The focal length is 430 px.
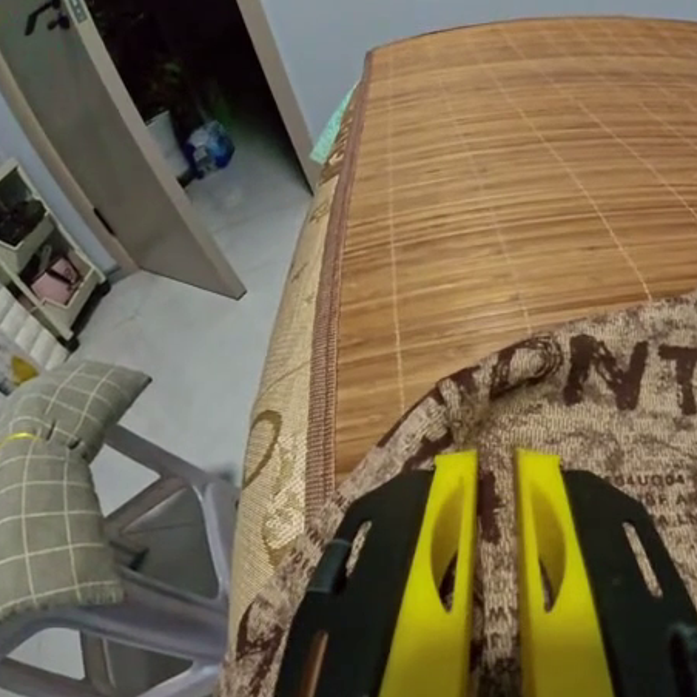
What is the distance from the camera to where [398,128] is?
49.7 cm

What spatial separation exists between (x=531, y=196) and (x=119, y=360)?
193.1cm

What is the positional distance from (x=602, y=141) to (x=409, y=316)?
28.4 cm

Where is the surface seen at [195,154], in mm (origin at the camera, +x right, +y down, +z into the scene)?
(-1151, -1392, 3048)

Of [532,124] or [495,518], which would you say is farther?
[532,124]

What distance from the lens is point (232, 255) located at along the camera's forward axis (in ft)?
6.62

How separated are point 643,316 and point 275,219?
80.67 inches

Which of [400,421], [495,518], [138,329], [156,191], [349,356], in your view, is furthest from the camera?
[138,329]

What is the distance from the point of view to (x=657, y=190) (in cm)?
28.3

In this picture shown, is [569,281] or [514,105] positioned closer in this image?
[569,281]

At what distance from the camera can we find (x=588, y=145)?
1.169 ft

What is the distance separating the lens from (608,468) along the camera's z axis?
15.6 centimetres

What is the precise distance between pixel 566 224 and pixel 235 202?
242.5 cm

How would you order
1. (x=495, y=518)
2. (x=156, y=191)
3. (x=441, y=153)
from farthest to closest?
(x=156, y=191) > (x=441, y=153) > (x=495, y=518)

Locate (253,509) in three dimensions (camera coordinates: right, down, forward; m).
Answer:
(-0.055, 0.084, 0.232)

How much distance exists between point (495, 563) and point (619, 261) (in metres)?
0.21

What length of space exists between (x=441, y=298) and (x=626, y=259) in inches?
4.82

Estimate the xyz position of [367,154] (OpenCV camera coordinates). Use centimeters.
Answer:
(1.0, -20.8, 46.4)

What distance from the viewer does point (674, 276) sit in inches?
8.62

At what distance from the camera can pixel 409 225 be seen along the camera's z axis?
0.34 m

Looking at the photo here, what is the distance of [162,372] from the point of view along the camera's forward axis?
1.65 metres

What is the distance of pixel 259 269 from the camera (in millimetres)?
1827

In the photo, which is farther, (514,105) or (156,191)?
(156,191)
